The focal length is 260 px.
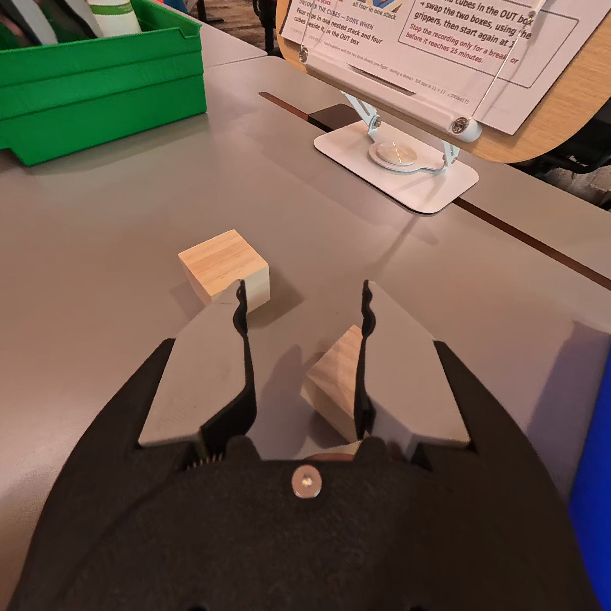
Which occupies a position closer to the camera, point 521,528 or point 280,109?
point 521,528

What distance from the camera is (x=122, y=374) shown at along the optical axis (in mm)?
196

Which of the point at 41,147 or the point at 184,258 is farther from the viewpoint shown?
the point at 41,147

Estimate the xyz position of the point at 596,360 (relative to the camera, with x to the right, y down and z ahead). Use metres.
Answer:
(0.272, 0.051, 0.239)

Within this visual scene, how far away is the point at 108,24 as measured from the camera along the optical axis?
0.361 m

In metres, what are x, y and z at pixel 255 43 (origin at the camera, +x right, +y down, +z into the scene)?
(-0.588, -3.091, 3.027)

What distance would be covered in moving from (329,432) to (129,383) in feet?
0.492

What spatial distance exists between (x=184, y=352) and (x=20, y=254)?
0.291 metres

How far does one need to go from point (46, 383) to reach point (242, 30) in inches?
186.10

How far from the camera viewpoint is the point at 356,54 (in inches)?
10.36

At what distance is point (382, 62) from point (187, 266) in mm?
273

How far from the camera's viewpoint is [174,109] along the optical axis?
1.278 ft

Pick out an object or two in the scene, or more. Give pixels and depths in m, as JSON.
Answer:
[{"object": "white stand", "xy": [396, 165], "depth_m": 0.378}, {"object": "green bin", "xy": [99, 92], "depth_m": 0.314}, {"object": "blue bin", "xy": [592, 463], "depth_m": 0.181}]

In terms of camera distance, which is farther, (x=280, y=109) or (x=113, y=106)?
(x=280, y=109)

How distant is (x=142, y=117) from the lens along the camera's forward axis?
0.365m

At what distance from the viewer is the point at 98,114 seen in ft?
1.074

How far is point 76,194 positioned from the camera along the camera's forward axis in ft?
0.975

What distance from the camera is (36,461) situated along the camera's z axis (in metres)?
0.163
